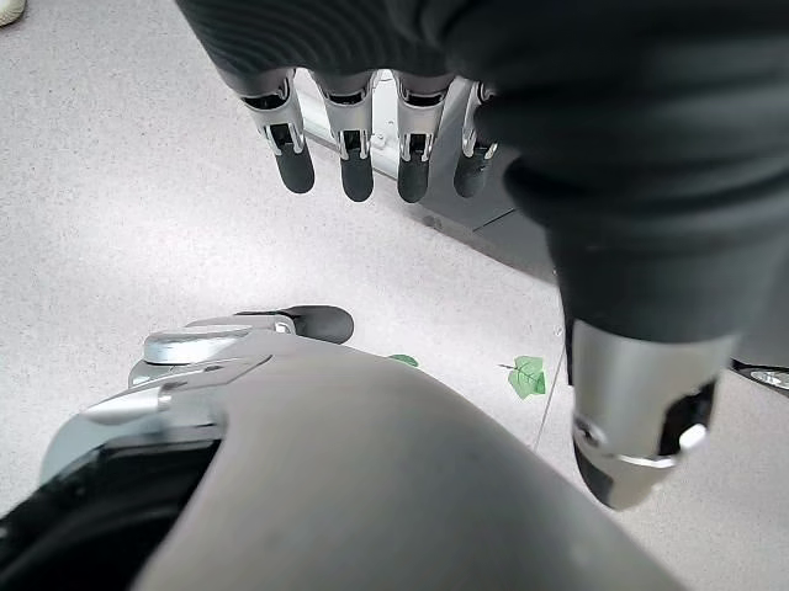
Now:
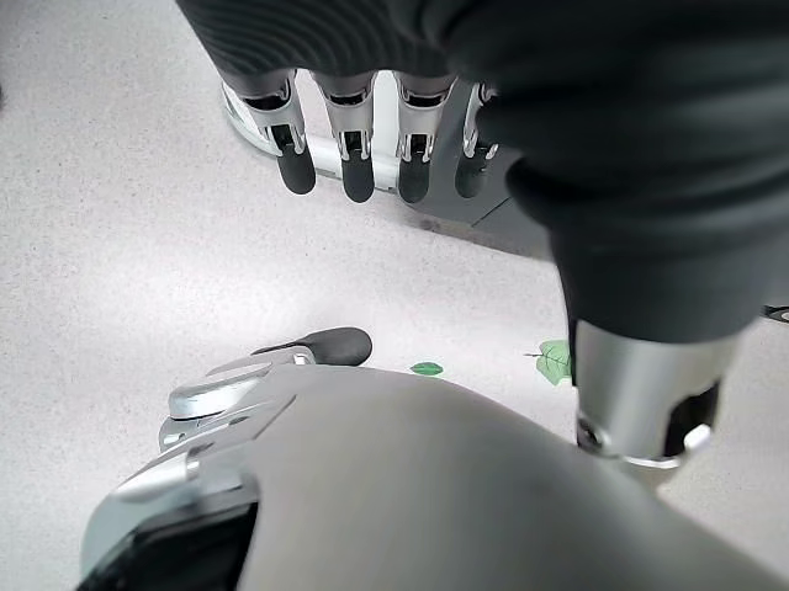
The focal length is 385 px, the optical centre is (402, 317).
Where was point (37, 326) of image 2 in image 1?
[23, 248]
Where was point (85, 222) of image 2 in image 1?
[89, 152]
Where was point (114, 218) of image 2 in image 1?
[118, 154]
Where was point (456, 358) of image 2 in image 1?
[433, 356]
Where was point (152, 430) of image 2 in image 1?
[121, 370]
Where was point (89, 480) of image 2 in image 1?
[50, 409]
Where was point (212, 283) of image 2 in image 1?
[206, 238]
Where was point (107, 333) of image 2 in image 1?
[93, 267]
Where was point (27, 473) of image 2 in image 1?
out of view
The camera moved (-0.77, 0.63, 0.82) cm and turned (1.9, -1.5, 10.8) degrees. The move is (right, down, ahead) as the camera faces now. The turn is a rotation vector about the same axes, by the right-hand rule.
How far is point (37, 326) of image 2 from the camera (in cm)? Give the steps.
Same point in image 1: (23, 248)
Lens distortion: small
Corrected for the turn = (23, 248) rotated by (-1.9, 1.5, -10.8) degrees = (38, 332)
Shift in y = 332 - 326 = 6 px, too small to triangulate
Depth ≈ 54.5 cm
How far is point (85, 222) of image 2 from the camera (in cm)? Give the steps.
Same point in image 1: (89, 152)
Lens distortion: small
Corrected for the turn = (89, 152) rotated by (-1.9, 1.5, -10.8) degrees = (85, 228)
Shift in y = 228 - 222 = 6 px, too small to triangulate
Depth ≈ 56.7 cm
